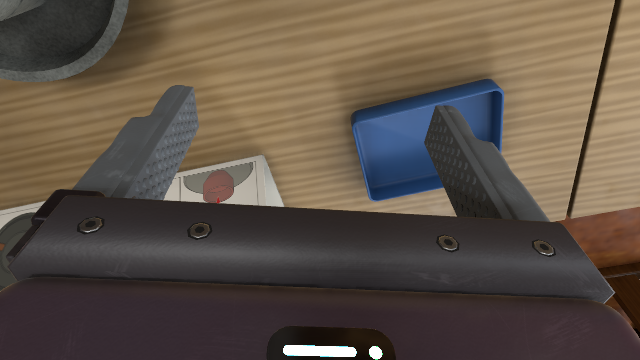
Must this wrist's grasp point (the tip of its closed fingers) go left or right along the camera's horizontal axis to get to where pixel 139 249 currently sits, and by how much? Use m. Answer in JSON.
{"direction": "left", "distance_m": 0.031}

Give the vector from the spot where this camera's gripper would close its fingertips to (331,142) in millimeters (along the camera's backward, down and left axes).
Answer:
(-277, -17, -16)

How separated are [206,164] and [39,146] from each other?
0.653 feet

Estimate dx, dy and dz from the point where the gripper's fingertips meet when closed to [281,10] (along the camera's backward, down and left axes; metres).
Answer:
(-0.185, -0.134, 0.035)

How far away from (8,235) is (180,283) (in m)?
0.569

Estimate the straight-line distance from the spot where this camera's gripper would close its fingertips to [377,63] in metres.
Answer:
0.245

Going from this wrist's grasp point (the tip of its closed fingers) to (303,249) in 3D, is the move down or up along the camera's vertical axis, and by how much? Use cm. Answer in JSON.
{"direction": "down", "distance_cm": 4.2}

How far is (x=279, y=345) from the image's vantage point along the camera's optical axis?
53 millimetres

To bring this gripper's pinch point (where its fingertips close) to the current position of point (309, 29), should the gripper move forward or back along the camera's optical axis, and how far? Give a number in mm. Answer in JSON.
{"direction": "forward", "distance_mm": 196}

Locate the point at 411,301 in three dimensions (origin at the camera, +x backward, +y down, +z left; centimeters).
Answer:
(-6.2, 2.1, -1.6)

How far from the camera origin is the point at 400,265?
69 millimetres

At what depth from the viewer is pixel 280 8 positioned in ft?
1.132

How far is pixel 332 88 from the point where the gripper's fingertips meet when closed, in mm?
245

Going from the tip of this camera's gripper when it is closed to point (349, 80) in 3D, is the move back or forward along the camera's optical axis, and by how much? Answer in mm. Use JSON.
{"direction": "forward", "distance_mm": 229}

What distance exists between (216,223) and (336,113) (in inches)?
13.93

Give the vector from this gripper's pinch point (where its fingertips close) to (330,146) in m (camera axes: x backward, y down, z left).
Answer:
(-0.280, -0.012, -0.015)

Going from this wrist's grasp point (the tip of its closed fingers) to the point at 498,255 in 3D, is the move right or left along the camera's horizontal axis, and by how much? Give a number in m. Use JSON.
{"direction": "right", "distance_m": 0.038}

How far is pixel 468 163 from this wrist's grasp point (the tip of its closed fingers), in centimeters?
6.9

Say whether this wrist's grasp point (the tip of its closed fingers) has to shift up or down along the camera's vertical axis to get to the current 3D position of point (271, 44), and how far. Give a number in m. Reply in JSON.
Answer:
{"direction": "up", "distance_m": 0.109}

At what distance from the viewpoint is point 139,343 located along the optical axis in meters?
0.052
